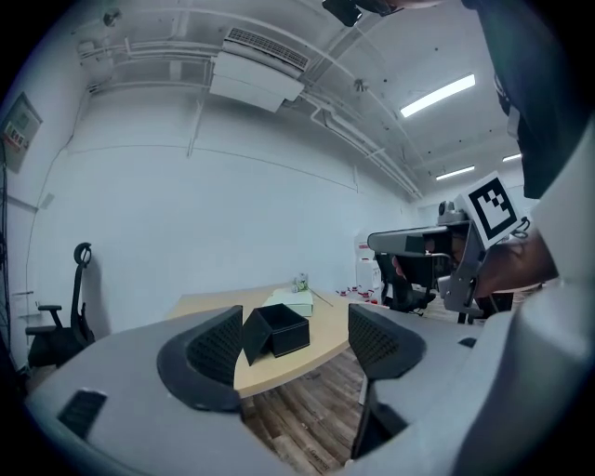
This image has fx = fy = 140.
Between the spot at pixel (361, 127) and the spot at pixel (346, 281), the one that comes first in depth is the spot at pixel (346, 281).
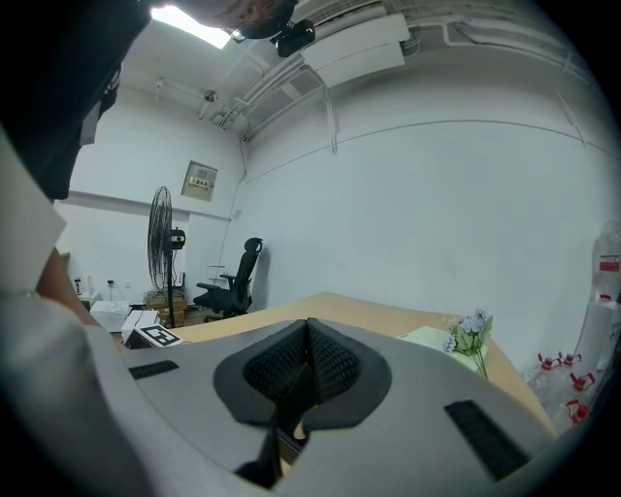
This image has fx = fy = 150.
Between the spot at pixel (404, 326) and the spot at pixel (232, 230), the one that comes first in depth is the spot at pixel (404, 326).
